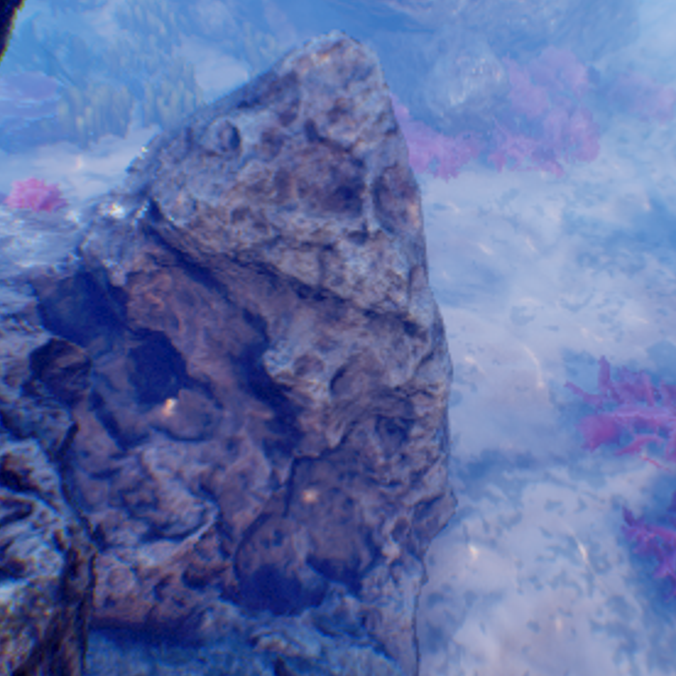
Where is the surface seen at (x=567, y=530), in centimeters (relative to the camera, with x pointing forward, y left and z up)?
(752, -227, -187)

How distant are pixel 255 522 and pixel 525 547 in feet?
9.09

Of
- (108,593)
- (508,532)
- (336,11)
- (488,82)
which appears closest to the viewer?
(108,593)

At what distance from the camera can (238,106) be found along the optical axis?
229 inches

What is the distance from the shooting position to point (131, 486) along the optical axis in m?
5.29

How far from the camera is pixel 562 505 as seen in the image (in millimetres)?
7751

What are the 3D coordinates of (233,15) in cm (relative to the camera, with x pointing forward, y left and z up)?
(1483, 182, 604)

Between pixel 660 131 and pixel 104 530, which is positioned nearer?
pixel 104 530

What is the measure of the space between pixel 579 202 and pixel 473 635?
788cm

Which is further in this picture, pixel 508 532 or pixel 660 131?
pixel 660 131

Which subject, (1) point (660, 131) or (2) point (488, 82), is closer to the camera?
(2) point (488, 82)

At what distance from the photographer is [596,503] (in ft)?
25.6

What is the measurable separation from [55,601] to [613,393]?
699cm

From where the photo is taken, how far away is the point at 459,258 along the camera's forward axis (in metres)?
10.8

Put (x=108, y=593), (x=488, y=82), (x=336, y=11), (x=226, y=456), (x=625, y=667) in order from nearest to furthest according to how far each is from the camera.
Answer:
1. (x=108, y=593)
2. (x=226, y=456)
3. (x=625, y=667)
4. (x=488, y=82)
5. (x=336, y=11)

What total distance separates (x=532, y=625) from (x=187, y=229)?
14.4ft

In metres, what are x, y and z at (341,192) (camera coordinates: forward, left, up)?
(5.40, -0.06, 1.01)

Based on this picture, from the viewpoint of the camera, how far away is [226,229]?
206 inches

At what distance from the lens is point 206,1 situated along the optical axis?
1481 centimetres

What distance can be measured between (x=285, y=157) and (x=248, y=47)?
9.65 m

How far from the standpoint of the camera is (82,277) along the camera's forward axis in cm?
618

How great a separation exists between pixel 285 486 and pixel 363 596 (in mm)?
1021

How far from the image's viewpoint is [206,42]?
49.6 feet
